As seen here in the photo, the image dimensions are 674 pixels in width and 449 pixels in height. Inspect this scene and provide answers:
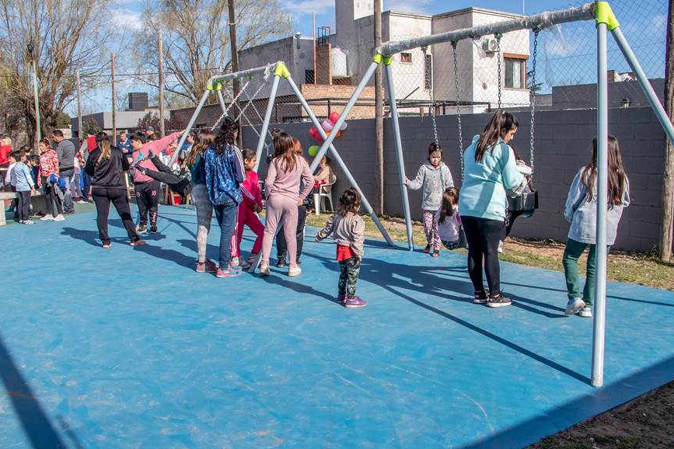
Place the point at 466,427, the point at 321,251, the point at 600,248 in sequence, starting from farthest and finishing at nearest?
the point at 321,251 > the point at 600,248 > the point at 466,427

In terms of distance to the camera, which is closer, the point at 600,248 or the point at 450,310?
the point at 600,248

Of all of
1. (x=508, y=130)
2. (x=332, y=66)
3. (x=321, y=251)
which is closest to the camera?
(x=508, y=130)

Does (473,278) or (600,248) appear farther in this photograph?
(473,278)

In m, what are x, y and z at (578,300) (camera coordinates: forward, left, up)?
(5.84, -2.23, -0.70)

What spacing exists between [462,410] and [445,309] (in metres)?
2.20

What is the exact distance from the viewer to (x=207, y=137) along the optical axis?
7.86m

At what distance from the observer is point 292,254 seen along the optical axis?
7515 mm

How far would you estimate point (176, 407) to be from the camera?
414cm

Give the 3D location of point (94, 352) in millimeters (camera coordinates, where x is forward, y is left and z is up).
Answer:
(5193, 1986, -1046)

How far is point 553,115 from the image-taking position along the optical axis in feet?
30.5

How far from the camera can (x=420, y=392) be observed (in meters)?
4.27

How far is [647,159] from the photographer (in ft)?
26.8

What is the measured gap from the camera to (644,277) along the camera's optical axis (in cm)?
718

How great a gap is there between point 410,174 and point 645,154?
4619 mm

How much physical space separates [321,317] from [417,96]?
77.9 ft

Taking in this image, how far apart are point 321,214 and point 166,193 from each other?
455 centimetres

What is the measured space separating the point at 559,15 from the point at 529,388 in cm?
357

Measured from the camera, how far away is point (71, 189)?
16.2 metres

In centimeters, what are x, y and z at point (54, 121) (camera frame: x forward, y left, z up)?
(3662, 1638, 597)

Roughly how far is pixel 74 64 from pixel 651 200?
34420 millimetres

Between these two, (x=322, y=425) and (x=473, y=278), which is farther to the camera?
(x=473, y=278)

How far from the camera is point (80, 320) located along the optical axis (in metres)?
6.07
